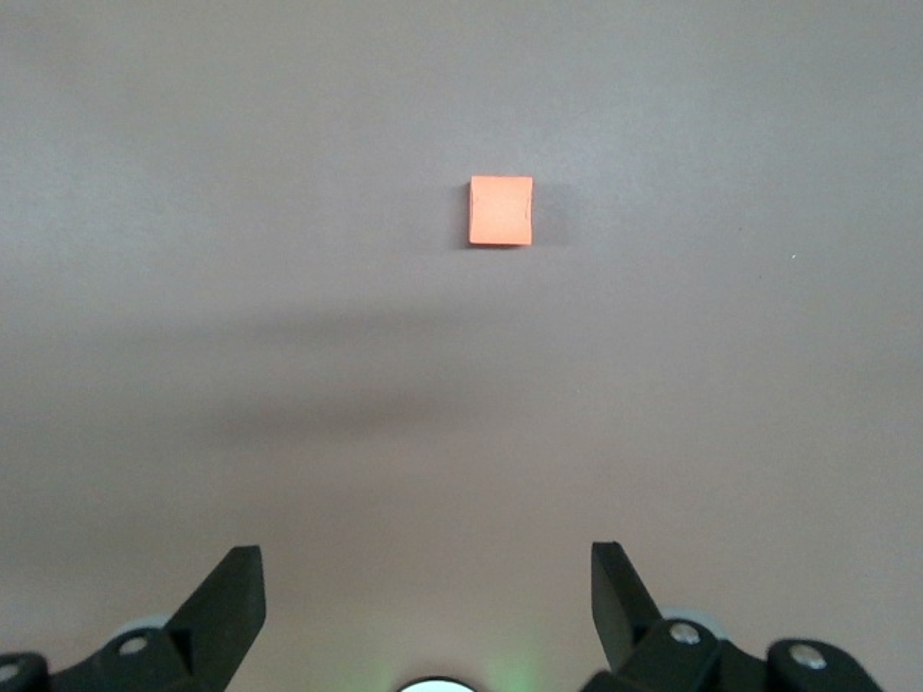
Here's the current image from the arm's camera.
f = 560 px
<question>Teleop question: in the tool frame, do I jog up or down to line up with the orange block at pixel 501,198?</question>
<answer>Up.</answer>
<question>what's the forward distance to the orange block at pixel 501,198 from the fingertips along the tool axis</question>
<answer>0.394 m.</answer>
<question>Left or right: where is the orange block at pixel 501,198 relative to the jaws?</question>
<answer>Right.</answer>
